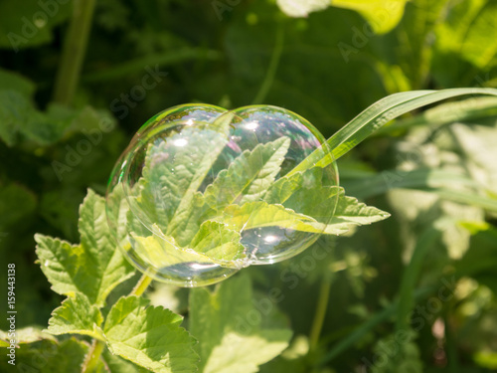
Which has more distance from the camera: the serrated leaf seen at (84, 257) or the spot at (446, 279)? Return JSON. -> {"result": "spot at (446, 279)"}
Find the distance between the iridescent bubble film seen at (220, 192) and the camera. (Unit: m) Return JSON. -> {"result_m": 0.26}
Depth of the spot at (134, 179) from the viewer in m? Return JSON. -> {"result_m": 0.27}
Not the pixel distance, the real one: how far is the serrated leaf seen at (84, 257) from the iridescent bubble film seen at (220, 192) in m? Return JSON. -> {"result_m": 0.05}
